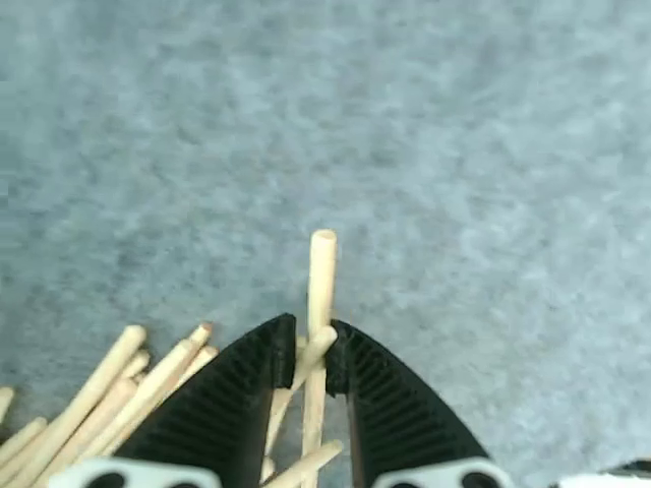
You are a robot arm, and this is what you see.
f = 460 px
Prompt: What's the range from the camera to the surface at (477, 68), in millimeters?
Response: 96 mm

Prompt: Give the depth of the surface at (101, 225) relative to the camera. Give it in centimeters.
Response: 10.9 cm

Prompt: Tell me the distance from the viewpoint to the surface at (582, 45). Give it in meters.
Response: 0.094 m

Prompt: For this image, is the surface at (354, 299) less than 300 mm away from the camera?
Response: yes

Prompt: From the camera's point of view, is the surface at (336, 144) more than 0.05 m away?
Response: yes

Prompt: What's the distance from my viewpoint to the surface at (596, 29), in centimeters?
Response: 9.3 cm

